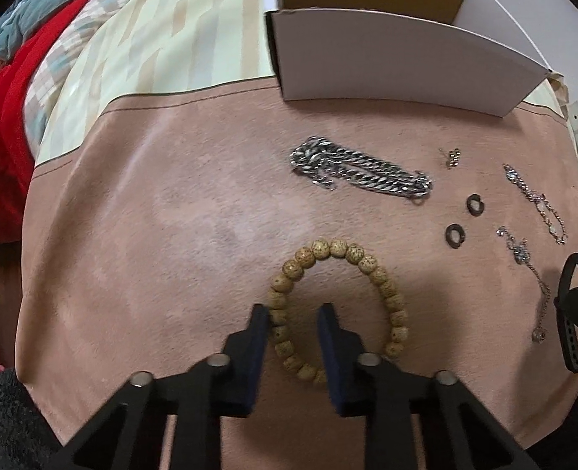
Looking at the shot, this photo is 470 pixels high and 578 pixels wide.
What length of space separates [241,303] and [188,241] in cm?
4.6

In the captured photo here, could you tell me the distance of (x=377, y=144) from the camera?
140 millimetres

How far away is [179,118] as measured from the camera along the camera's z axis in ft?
0.491

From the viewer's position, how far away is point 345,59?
0.111 meters

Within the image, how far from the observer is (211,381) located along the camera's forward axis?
6.6 cm

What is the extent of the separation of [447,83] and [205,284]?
19.1 centimetres

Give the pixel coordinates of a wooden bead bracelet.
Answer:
(346, 252)

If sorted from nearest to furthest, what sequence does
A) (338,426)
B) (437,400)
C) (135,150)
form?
1. (437,400)
2. (338,426)
3. (135,150)

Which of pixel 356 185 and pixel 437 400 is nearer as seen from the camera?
pixel 437 400

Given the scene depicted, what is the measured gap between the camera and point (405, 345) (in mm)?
121

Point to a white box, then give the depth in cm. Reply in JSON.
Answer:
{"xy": [395, 59], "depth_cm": 10.7}

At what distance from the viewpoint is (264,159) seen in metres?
0.142

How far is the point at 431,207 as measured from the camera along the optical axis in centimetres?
13.2

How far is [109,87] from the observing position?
0.161 metres

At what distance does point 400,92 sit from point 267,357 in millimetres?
177

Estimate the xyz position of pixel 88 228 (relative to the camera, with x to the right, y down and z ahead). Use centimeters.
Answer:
(-13.9, -0.6, 13.9)

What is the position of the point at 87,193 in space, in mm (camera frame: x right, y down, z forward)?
(-138, -30, 135)

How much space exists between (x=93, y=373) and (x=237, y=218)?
0.523 feet

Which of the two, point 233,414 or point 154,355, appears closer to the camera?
point 233,414
